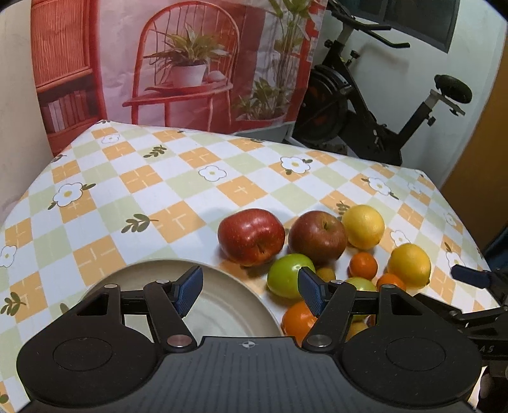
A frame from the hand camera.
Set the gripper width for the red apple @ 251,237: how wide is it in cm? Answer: about 6.5 centimeters
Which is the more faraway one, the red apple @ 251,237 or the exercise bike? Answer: the exercise bike
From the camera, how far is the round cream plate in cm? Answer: about 21.3 centimeters
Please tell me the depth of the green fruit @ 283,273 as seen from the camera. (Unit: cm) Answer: about 21.9 centimeters
